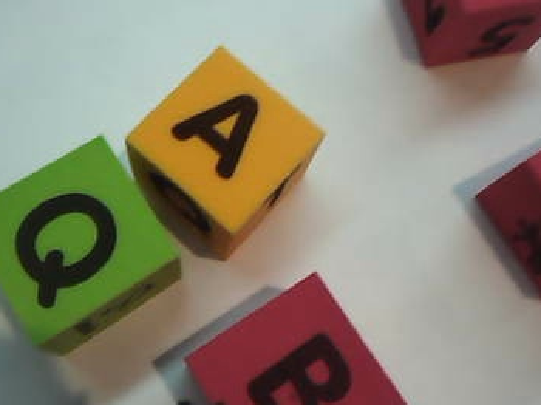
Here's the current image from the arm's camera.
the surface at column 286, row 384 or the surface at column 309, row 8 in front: the surface at column 286, row 384
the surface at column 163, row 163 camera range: 0.234 m
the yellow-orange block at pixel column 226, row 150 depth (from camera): 0.238 m
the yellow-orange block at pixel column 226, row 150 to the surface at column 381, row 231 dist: 0.084 m
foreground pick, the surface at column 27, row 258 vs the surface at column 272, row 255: the surface at column 27, row 258
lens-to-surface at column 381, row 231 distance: 0.289 m
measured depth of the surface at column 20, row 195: 0.228 m
